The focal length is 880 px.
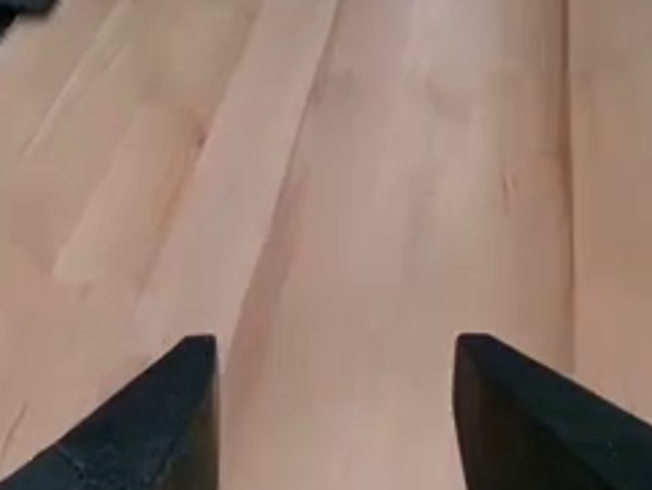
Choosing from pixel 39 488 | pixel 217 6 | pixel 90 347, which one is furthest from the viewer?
pixel 217 6

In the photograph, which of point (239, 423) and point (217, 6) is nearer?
point (239, 423)

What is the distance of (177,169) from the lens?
442 mm

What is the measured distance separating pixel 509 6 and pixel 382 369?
28.0 cm

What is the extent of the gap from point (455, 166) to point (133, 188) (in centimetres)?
16.1

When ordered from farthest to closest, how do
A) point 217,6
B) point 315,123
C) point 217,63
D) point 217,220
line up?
point 217,6 > point 217,63 > point 315,123 > point 217,220

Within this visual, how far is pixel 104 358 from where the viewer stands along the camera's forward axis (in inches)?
14.33

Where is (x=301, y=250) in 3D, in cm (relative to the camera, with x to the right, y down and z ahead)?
(-1.2, 0.2, 40.4)

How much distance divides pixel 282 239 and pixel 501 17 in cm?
22.0

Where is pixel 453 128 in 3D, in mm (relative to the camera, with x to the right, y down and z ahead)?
(65, -61, 462)

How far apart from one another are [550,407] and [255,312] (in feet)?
0.99

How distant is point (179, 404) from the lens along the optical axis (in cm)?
8.3

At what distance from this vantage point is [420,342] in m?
0.37

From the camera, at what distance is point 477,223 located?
0.42m

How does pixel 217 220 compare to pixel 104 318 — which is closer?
pixel 104 318

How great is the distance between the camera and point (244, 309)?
38.1 centimetres

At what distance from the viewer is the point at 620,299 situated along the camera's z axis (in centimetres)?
38.7

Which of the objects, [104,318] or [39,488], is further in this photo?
[104,318]

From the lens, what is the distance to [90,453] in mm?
72

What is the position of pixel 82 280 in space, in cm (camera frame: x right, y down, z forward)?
(-11.1, 1.6, 39.3)

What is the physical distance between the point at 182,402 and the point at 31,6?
51.0cm

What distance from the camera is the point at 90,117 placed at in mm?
470
